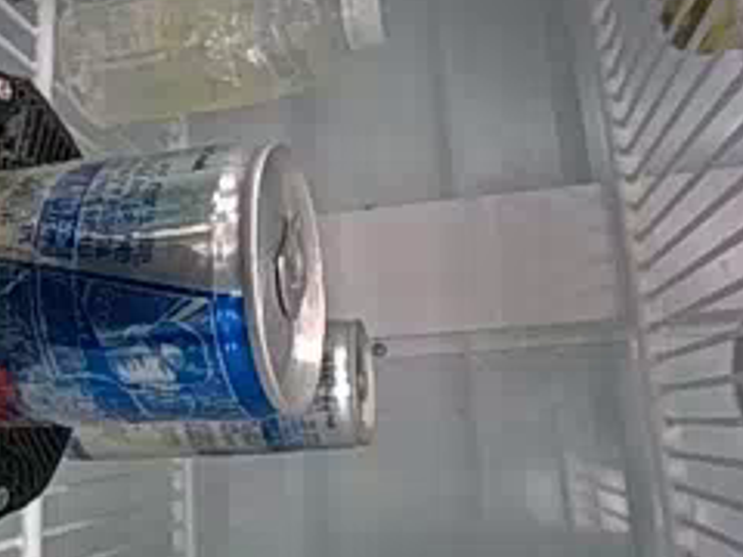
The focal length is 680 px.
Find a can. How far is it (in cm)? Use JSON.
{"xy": [75, 295], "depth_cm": 11.4}
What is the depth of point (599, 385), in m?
0.401
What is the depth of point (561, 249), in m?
0.401
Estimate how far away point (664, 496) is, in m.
0.360
